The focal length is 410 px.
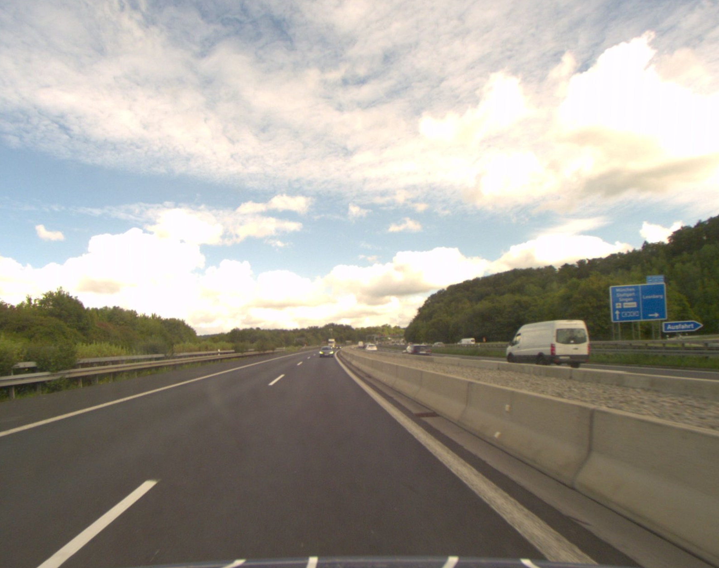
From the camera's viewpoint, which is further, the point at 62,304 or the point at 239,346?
the point at 62,304

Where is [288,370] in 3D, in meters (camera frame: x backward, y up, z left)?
(-25.78, -5.61, 4.69)

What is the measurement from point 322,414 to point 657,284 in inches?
2134

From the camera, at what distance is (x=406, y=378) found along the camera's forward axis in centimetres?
1307

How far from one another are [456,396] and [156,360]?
21641 mm

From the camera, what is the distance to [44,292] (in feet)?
176

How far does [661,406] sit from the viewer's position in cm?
625

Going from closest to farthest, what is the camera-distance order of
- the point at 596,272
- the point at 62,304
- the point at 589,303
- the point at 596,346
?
the point at 596,346 < the point at 62,304 < the point at 589,303 < the point at 596,272

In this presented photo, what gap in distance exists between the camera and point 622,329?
799 inches

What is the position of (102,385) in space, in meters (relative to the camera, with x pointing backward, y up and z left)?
(-17.01, -4.48, 11.66)

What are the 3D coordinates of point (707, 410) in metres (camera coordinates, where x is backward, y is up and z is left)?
(-5.91, -1.73, -4.61)

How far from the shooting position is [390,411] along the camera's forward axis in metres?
9.97

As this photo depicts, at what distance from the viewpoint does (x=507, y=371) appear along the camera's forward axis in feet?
38.9

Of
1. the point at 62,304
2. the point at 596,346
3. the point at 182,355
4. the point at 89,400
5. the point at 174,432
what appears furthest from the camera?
the point at 62,304

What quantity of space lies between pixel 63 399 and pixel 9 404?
1.59 meters

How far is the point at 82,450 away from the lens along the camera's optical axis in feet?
19.9

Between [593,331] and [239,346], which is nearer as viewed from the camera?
[593,331]

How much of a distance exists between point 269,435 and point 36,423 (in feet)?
18.8

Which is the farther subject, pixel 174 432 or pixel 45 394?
pixel 45 394

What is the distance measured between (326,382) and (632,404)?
12808mm

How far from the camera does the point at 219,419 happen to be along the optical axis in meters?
8.84

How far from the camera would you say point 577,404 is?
6546mm

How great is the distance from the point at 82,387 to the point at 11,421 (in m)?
8.46
